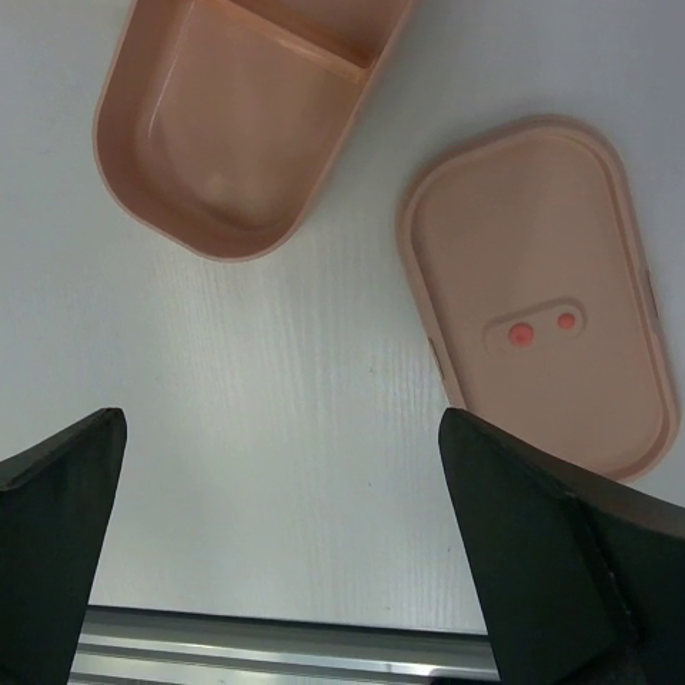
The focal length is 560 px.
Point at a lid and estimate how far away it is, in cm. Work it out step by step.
Location: (524, 257)
Edges: (429, 334), (650, 282)
Apparent size = sqrt((650 - 429)**2 + (334 - 282)**2) = 227 px
Actual size ~ 10.1 cm
Depth = focal length * actual size / apparent size = 560 * 10.1 / 227 = 24.9 cm
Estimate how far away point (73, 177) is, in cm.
29.5
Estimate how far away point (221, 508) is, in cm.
34.4
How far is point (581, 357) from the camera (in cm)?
26.9
